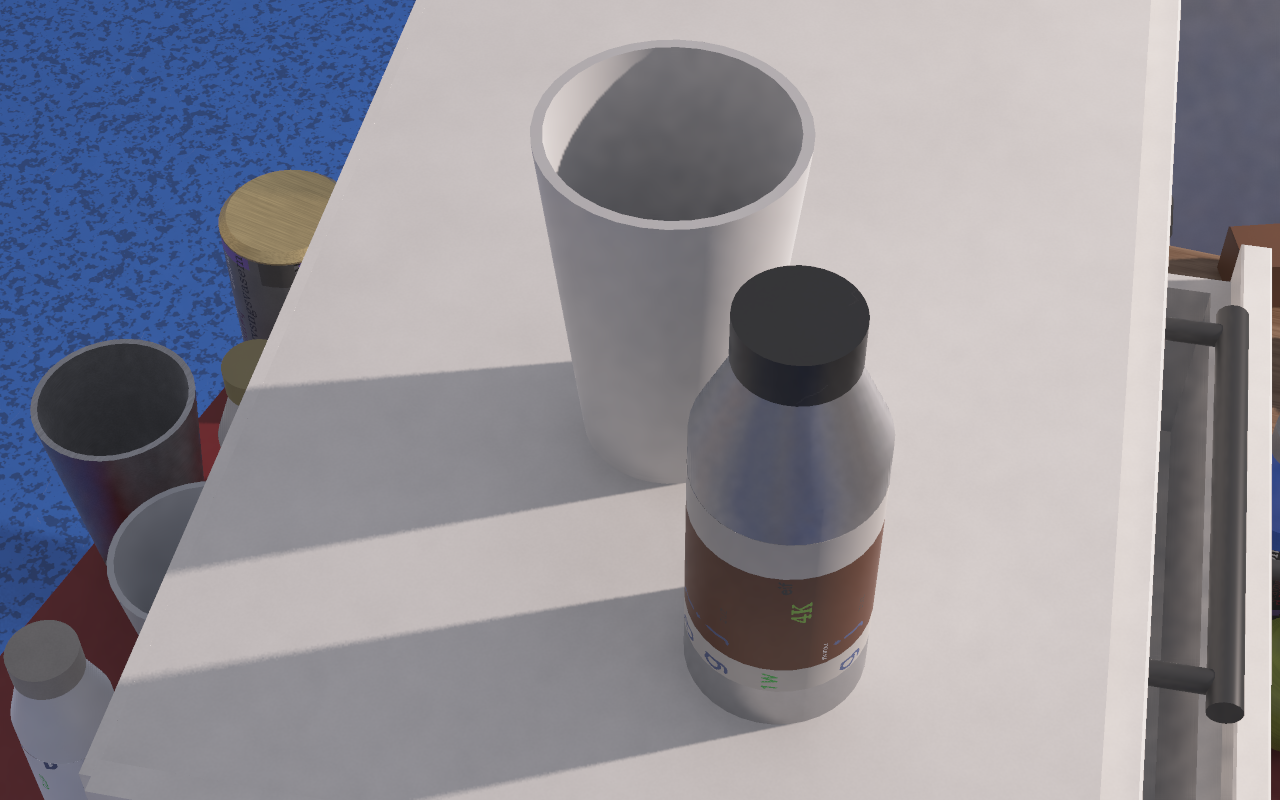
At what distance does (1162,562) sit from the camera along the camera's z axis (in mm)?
854

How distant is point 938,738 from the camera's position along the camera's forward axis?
1.714ft

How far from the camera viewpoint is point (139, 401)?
994 millimetres

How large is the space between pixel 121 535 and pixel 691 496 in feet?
1.611

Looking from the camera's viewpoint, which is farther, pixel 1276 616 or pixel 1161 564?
pixel 1276 616

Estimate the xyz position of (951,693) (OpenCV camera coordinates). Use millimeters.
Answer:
(80, 75, 531)

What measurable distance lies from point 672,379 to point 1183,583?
329mm

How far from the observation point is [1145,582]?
56.8 cm

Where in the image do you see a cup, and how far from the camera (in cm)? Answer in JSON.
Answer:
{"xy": [116, 419], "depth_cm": 99.8}

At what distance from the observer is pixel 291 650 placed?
0.541 metres

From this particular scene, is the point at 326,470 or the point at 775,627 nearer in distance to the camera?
the point at 775,627

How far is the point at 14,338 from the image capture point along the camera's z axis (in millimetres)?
2292

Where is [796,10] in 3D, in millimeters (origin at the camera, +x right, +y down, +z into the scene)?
(54, -134, 715)

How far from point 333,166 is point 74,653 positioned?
5.542 ft

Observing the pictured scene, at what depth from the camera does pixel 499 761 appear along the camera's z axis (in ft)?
1.702

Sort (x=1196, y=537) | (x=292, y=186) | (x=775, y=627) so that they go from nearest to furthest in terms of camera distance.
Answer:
(x=775, y=627) → (x=1196, y=537) → (x=292, y=186)

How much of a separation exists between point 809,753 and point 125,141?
2.131m

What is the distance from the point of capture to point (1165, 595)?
83.7cm
